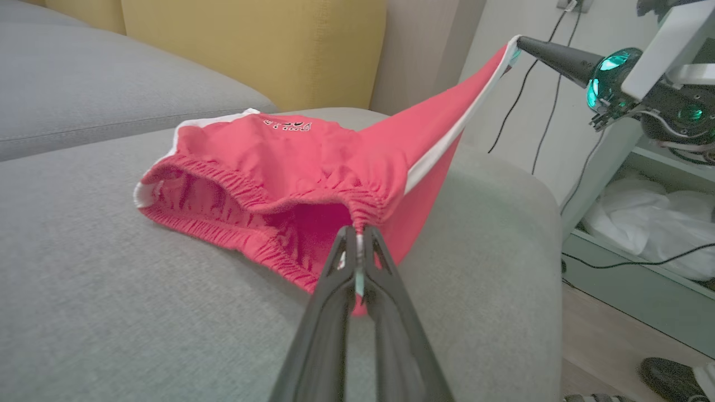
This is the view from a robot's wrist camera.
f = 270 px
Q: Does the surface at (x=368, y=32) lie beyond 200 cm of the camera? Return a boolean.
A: False
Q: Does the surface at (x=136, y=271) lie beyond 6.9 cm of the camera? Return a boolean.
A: True
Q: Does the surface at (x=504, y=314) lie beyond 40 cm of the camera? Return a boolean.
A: False
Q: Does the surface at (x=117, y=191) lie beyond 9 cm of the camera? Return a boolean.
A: True
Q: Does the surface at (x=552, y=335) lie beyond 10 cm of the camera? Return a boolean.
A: True
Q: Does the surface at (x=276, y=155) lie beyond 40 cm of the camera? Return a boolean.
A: False
